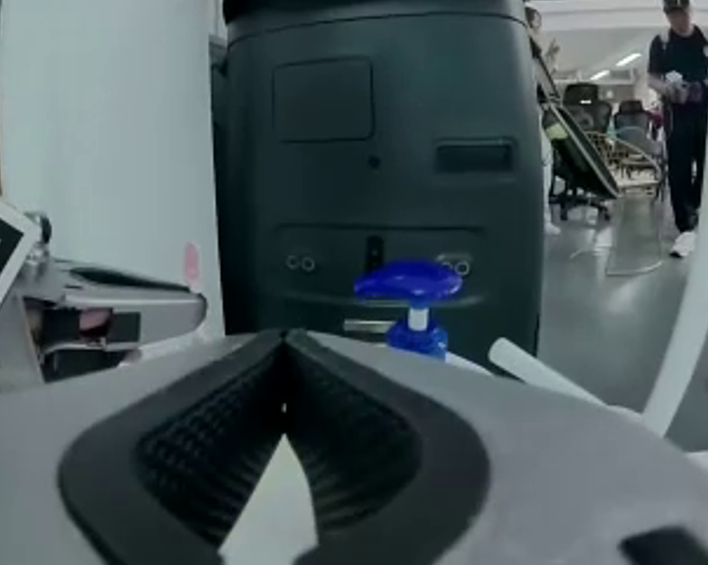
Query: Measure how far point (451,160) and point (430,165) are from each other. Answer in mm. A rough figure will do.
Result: 32
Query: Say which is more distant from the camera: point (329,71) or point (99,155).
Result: point (329,71)
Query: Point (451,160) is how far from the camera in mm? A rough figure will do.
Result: 493
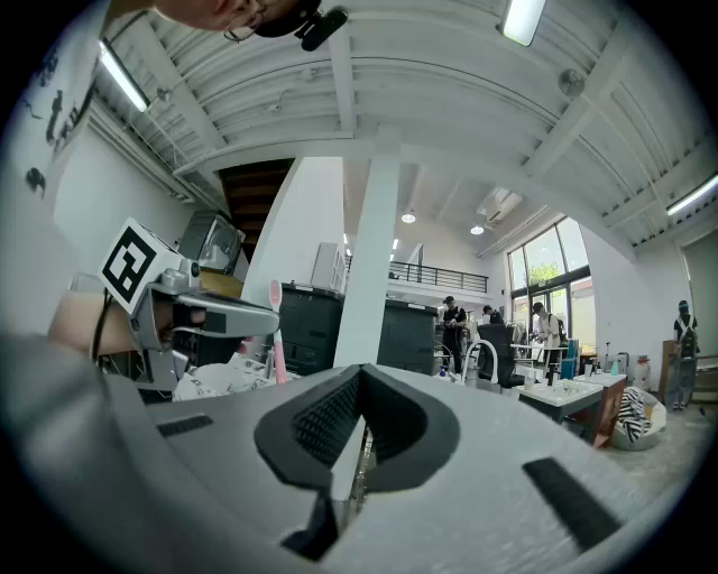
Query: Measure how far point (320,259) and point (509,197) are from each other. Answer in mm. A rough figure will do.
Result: 6086
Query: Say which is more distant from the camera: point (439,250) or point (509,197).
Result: point (439,250)
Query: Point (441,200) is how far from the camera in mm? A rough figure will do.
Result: 5859
